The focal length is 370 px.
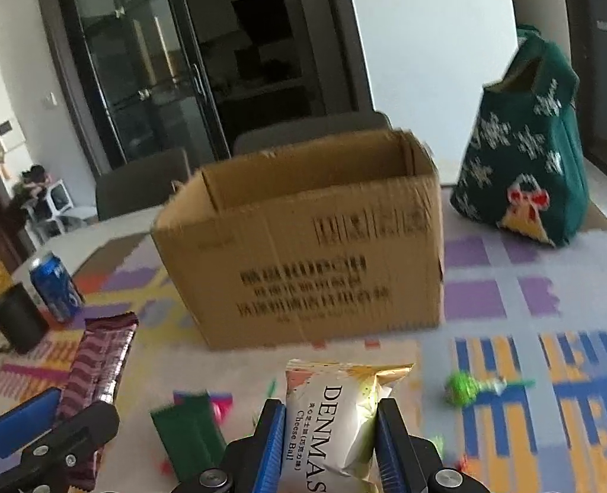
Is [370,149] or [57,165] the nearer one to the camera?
[370,149]

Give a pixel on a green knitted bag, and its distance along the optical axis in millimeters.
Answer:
(526,164), 347 millimeters

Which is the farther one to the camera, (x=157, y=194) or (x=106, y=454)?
(x=157, y=194)

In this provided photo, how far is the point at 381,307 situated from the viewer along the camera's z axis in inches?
11.83

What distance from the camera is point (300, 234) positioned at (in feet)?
0.881

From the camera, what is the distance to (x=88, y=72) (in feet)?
5.237

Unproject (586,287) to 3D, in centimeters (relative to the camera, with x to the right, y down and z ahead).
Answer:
(29.7, 3.0, 30.0)

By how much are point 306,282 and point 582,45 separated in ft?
11.789

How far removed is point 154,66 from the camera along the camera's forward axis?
1568mm

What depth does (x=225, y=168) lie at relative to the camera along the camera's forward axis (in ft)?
1.298

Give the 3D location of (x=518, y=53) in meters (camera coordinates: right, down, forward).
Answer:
(0.253, -0.253, 0.349)

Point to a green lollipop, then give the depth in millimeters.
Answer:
(464, 389), 227 millimeters

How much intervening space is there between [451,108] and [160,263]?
1.206 metres

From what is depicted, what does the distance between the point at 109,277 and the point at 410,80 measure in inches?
47.59

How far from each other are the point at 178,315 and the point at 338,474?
15.01 inches

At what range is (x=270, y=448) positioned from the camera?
0.081 m

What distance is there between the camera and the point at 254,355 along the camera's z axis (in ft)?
1.115

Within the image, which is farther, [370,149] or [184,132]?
[184,132]

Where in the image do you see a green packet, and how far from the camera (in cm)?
[188,437], 23.1 cm

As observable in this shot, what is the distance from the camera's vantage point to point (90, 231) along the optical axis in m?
0.919
